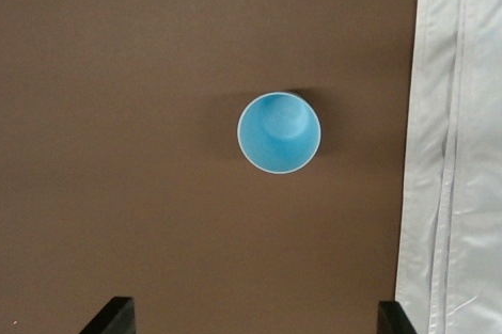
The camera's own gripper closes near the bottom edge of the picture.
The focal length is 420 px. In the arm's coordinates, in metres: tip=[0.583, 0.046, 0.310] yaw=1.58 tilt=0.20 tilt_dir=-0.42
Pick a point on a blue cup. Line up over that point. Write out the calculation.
Blue cup: at (278, 132)
Going straight down, the gripper lands at: (295, 151)
Offset right in the picture ≈ -0.021 m
Offset up in the picture ≈ 0.013 m
Picture right, in the arm's axes = (cos(yaw), sin(yaw)) = (cos(1.58), sin(1.58)) = (-0.009, 1.000)
Picture up, in the arm's axes = (-sin(yaw), cos(yaw)) = (-1.000, -0.009)
Move = offset right × picture right + offset up × picture up = -0.021 × (-0.009, 1.000) + 0.013 × (-1.000, -0.009) = (-0.013, -0.021) m
New position = tip + move = (0.583, 0.046) + (-0.013, -0.021) = (0.570, 0.025) m
Length of the move = √((-0.013)² + (-0.021)²) = 0.025 m
Lined up before moving (within 0.02 m)? 0.025 ≥ 0.02, so no
